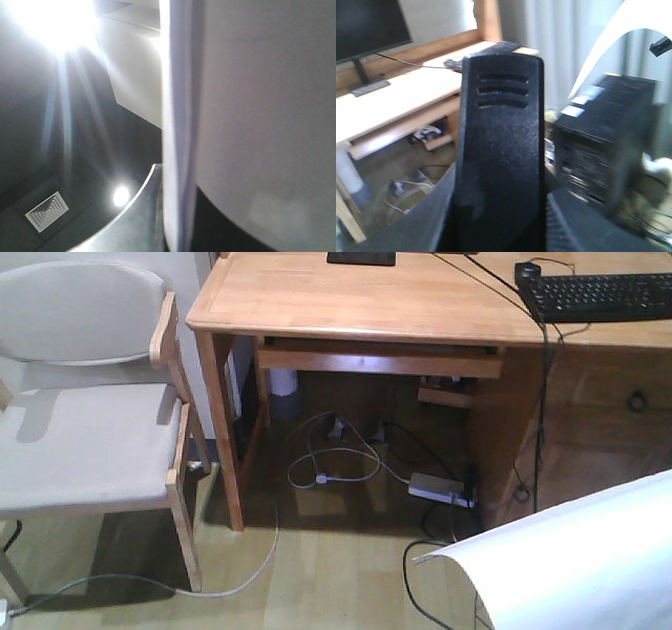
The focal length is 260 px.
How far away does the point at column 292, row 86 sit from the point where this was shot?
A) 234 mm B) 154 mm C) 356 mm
C
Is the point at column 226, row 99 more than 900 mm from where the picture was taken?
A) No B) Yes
A
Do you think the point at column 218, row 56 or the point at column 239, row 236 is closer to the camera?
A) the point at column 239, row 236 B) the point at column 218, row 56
A
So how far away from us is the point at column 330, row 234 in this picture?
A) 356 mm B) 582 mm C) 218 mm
A
